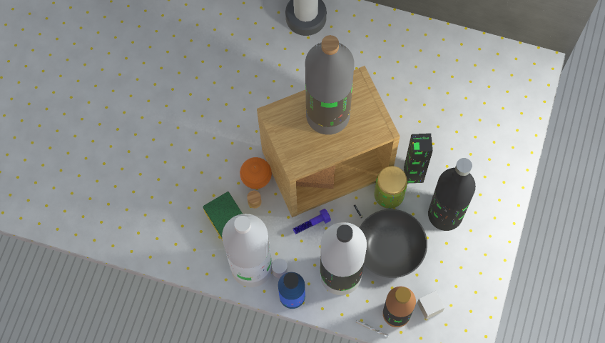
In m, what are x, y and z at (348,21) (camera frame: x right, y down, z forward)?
(0.106, -0.345, 2.433)

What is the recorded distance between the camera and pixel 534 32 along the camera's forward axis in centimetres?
235.4

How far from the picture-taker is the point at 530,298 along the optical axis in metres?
2.83

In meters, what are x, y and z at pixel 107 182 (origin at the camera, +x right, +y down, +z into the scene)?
(-0.427, 0.024, 2.304)

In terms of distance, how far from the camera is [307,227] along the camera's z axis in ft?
7.37

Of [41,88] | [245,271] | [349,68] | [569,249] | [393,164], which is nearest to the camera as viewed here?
[349,68]

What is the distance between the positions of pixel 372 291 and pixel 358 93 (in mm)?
422

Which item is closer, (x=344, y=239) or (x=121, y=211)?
(x=344, y=239)

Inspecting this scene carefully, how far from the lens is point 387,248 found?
2.24 metres

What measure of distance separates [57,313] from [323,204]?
0.95 m

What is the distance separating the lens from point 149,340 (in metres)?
2.81

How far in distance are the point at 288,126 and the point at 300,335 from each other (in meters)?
0.89

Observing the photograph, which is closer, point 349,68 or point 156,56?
point 349,68

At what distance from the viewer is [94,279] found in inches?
112.80

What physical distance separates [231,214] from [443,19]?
26.52 inches

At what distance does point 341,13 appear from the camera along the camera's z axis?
2441 millimetres

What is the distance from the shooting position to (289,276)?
2.09 m
